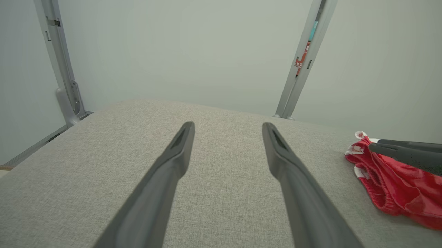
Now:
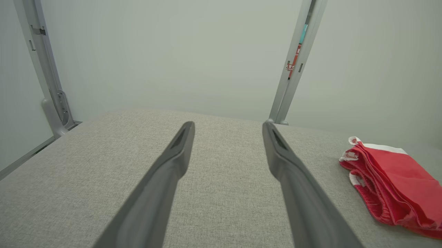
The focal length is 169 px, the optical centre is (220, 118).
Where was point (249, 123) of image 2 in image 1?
[257, 117]
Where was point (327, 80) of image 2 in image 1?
[335, 77]
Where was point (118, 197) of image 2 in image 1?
[135, 177]
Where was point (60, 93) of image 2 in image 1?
[72, 84]
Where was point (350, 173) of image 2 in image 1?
[355, 166]
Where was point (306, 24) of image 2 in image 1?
[316, 21]
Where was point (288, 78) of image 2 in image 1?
[296, 76]
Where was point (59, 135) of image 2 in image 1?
[71, 124]
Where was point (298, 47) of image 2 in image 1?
[307, 45]
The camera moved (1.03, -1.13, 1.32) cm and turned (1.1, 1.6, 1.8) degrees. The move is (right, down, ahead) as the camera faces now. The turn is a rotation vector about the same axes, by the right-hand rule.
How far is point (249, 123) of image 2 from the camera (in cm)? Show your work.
Same point in image 1: (257, 117)
Lens distortion: small
Without the rotation = (257, 117) rotated by (-1.1, -1.6, -1.8) degrees = (252, 119)
Disparity in y = 119 - 123 = -4 px, too small to triangulate
Estimated depth ≈ 44.5 cm
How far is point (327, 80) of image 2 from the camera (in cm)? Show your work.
Same point in image 1: (335, 77)
Lens distortion: small
Without the rotation = (335, 77) rotated by (-1.1, -1.6, -1.8) degrees = (326, 78)
Disparity in y = 78 - 80 = -2 px, too small to triangulate
Estimated depth ≈ 68.4 cm
